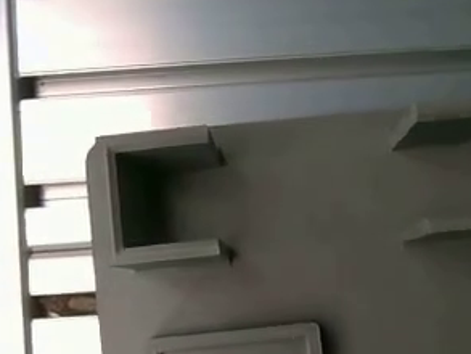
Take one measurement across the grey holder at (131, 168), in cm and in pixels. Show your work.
Real size ≈ 4.0 cm
Edge pixels: (151, 133), (166, 266)
Apparent size = √((166 - 151)² + (266 - 133)²) = 134 px
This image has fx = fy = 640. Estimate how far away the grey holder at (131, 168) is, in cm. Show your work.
Depth = focal length × real size / apparent size = 640 × 4.0 / 134 = 19.1 cm
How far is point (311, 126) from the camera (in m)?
0.22
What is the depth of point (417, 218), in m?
0.22
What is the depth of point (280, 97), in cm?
23.1
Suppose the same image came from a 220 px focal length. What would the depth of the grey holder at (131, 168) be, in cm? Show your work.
Depth = focal length × real size / apparent size = 220 × 4.0 / 134 = 6.6 cm
